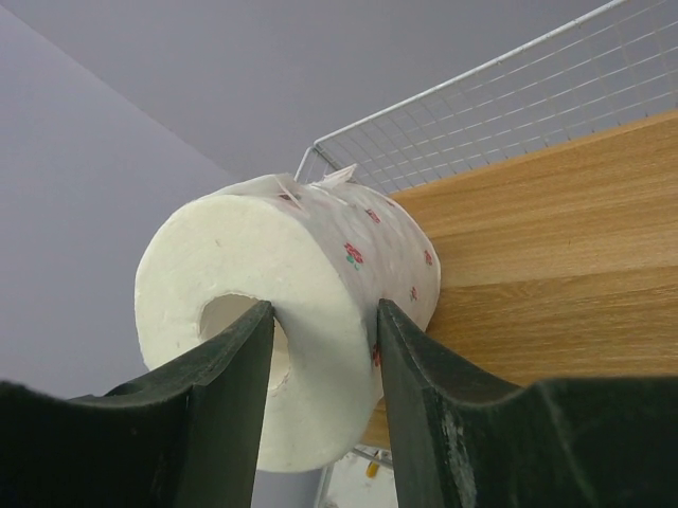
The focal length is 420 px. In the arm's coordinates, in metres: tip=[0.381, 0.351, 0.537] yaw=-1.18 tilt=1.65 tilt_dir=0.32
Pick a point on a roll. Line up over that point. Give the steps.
Roll: at (328, 248)
Going straight down, the gripper lands at: (324, 311)
Error right in the image ≈ 0.016 m
Error up in the image ≈ 0.007 m
Image right, in the arm's axes = (cos(yaw), sin(yaw)) = (cos(-1.18), sin(-1.18)) = (0.381, -0.925)
Image up, in the arm's axes = (-sin(yaw), cos(yaw)) = (0.925, 0.381)
Move = error right × image right + error up × image up = 0.016 × (0.381, -0.925) + 0.007 × (0.925, 0.381) = (0.013, -0.012) m
Goal = tip + move = (0.381, 0.351) + (0.013, -0.012) = (0.394, 0.339) m
Distance to move = √(0.013² + (-0.012)²) = 0.018 m
Lined up already (within 0.02 m)? 0.018 < 0.02, so yes
